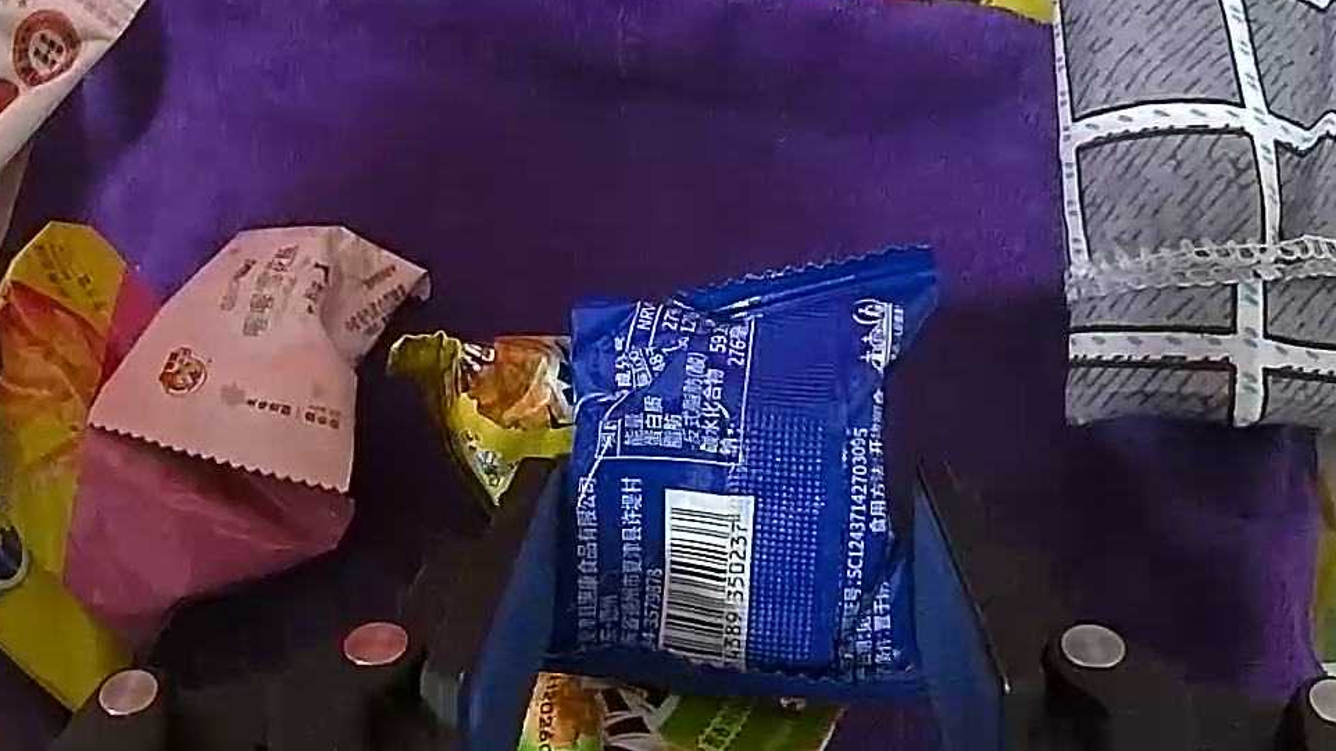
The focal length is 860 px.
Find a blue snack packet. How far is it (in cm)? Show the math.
Position in the image: (728, 456)
Edge pixels: (734, 668), (756, 277)
Apparent size = sqrt((756 - 734)^2 + (668 - 277)^2) = 392 px
True size: about 5.4 cm
Distance from the camera = focal length * true size / apparent size = 860 * 5.4 / 392 = 11.8 cm
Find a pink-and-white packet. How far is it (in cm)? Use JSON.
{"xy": [242, 374], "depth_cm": 14.2}
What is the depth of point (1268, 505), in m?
0.13
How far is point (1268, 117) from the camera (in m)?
0.14
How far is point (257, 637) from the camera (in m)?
0.15
